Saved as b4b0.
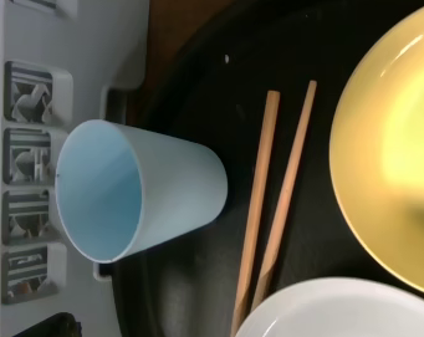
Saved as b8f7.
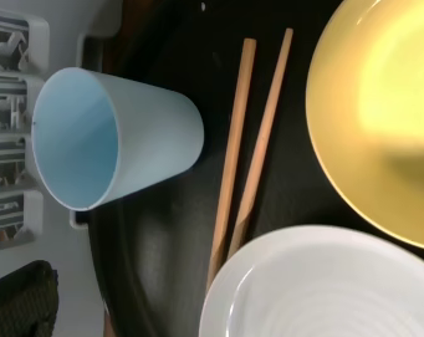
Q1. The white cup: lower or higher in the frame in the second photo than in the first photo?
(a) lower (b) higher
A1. (b) higher

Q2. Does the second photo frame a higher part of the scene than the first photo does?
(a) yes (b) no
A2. (b) no

